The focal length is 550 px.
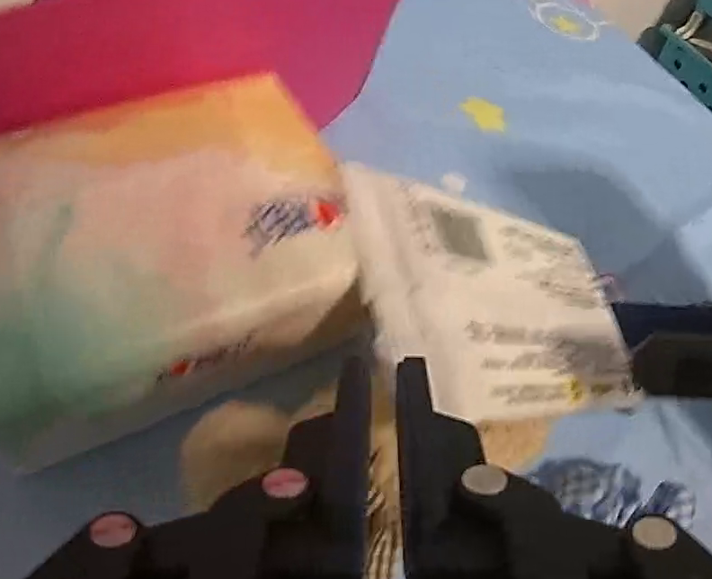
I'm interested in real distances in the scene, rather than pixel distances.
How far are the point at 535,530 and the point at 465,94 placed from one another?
26.3 cm

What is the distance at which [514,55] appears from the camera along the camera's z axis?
0.33 meters

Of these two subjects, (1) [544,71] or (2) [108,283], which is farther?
(1) [544,71]

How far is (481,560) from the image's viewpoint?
0.07 metres

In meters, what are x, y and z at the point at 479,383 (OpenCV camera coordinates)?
(0.031, 0.024, 0.136)

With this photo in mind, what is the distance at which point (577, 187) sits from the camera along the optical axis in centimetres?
26.8

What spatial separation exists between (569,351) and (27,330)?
15.4cm

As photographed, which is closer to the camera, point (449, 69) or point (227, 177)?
point (227, 177)

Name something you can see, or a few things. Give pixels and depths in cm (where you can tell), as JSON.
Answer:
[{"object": "pastel tissue pack", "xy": [126, 281], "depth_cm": 12.2}, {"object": "open pink box", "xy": [117, 48], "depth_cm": 13.7}, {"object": "tan teddy bear", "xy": [234, 445]}]

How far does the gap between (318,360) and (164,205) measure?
7.6 centimetres

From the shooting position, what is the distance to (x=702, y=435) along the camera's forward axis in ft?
0.66

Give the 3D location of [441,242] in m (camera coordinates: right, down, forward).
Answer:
(0.025, -0.014, 0.160)

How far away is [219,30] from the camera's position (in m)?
0.15

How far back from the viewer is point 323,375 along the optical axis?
0.598 feet

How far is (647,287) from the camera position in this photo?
0.24 meters

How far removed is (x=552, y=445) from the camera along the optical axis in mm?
187

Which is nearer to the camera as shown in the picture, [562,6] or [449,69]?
[449,69]

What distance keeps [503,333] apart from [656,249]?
0.16 metres
